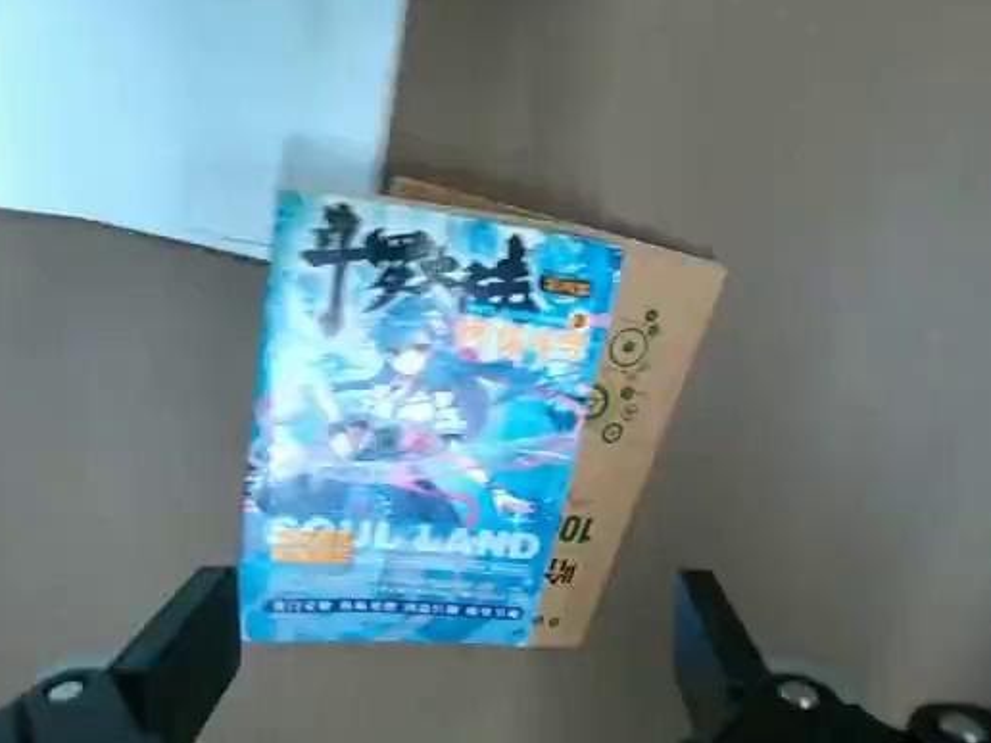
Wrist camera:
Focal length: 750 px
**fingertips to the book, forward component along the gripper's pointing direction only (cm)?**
17.2 cm

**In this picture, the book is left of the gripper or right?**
left

